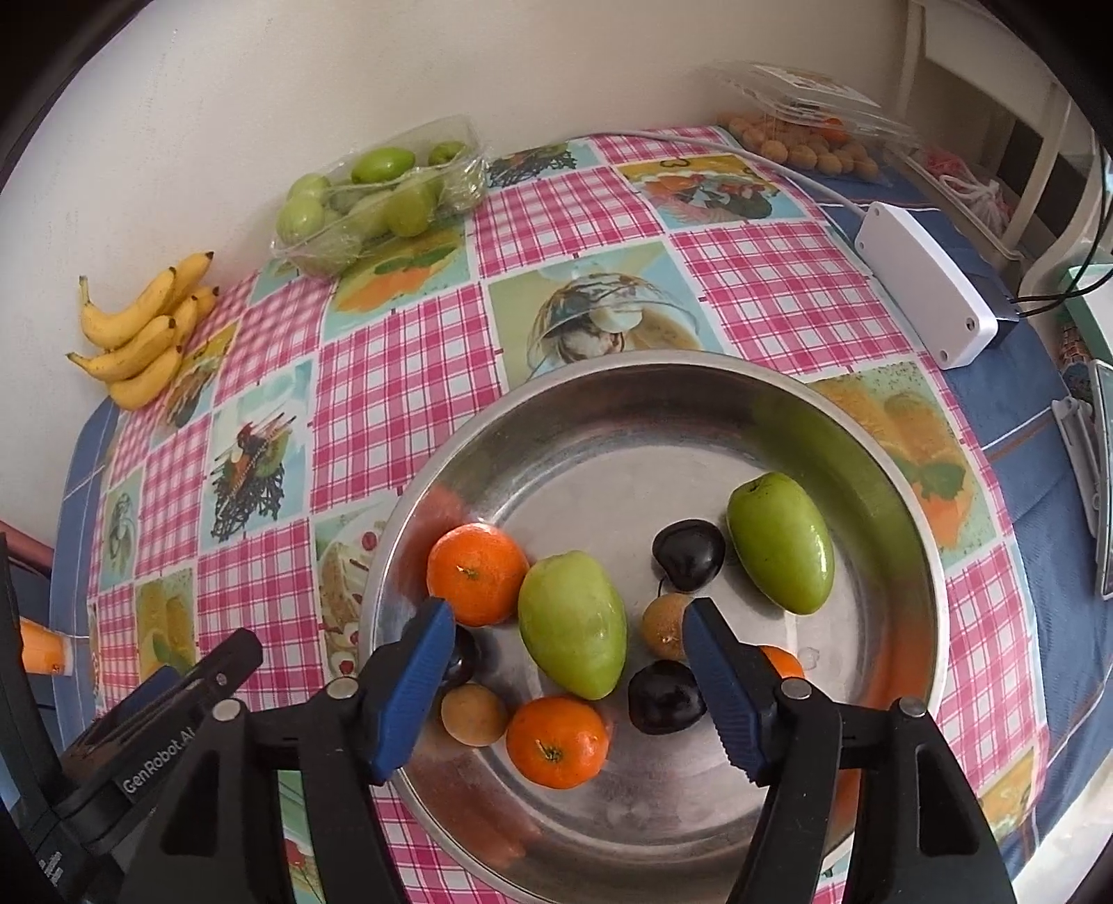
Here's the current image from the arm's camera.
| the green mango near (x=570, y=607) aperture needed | 3.7cm |
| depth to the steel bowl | 18.9cm |
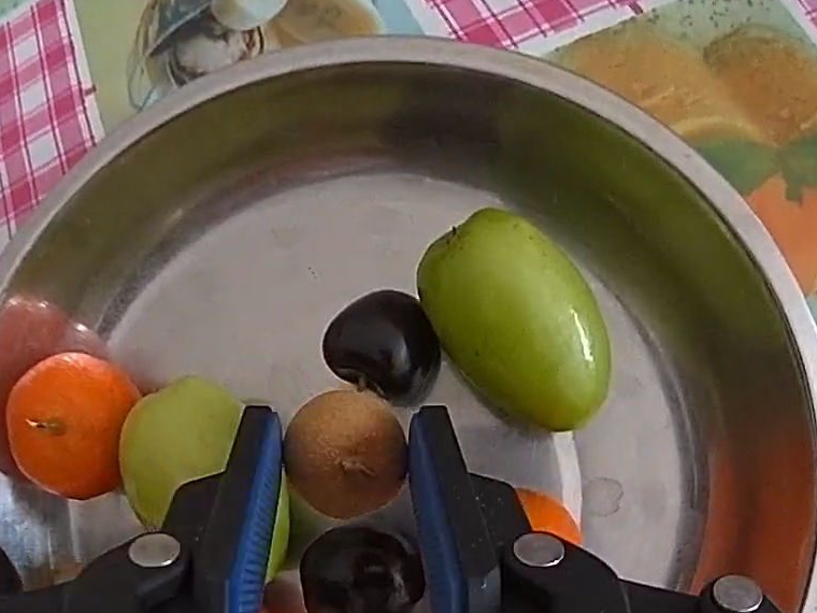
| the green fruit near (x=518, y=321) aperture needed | 3.5cm |
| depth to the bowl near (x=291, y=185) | 19.1cm |
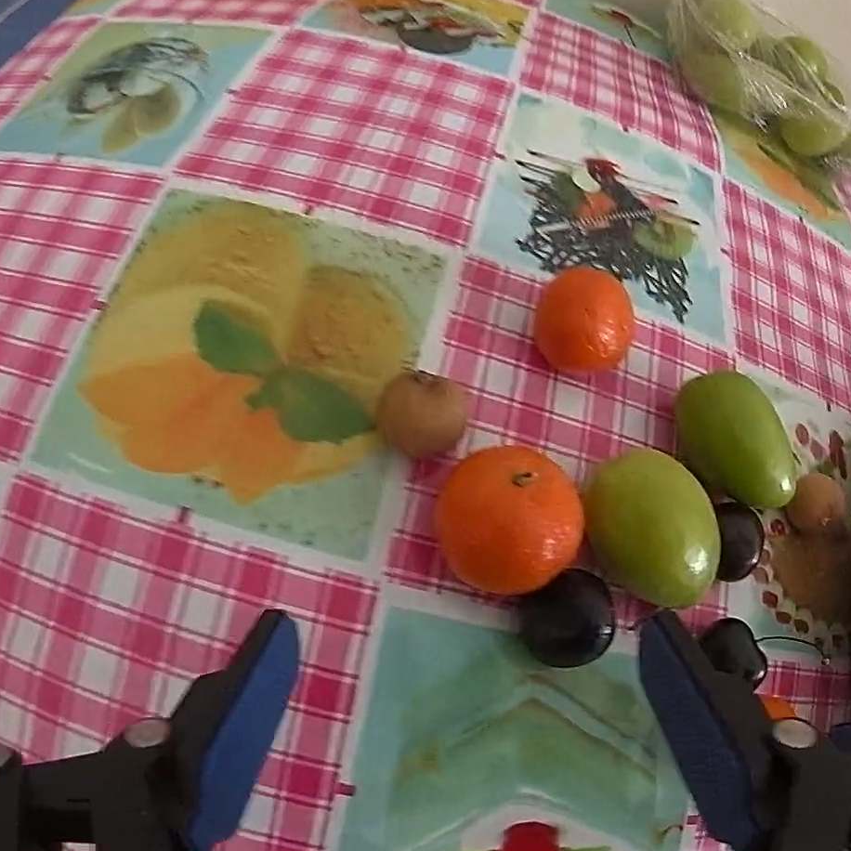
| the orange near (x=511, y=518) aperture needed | 3.9cm |
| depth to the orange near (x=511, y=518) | 14.2cm |
